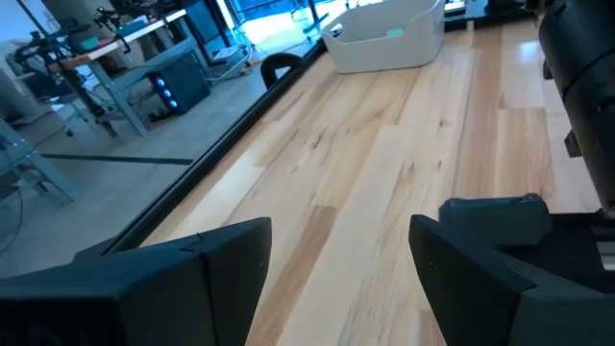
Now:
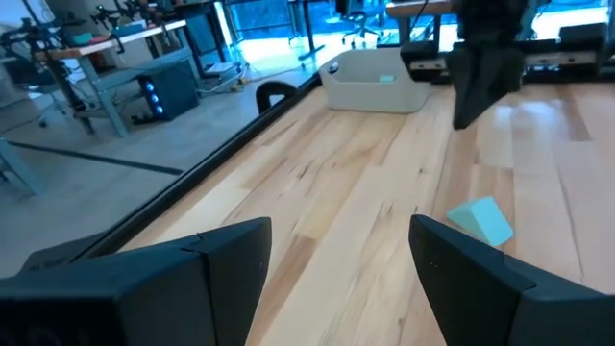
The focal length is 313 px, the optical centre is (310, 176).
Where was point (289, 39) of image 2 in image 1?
[291, 13]
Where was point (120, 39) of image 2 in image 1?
[125, 39]
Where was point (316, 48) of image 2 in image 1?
[320, 18]
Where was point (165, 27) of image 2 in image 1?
[166, 19]
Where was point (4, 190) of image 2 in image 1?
[45, 200]
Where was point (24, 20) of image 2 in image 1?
[33, 34]
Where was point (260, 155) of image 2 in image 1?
[271, 130]
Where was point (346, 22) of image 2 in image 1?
out of view
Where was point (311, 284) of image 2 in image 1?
[335, 253]
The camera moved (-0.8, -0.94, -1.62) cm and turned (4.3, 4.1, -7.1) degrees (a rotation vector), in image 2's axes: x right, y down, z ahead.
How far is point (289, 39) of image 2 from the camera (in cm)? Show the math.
Match in image 1: (291, 13)
Lens distortion: small
Corrected for the turn = (291, 13) rotated by (-4.3, -4.1, 7.1) degrees = (288, 39)
Parallax in x = 288 - 289 = -1 px, too small to triangulate
Depth ≈ 441.4 cm
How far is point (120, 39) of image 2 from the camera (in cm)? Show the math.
Match in image 1: (125, 39)
Lens distortion: small
Corrected for the turn = (125, 39) rotated by (-4.3, -4.1, 7.1) degrees = (118, 38)
Parallax in x = 118 - 120 = -2 px, too small to triangulate
Depth ≈ 278.0 cm
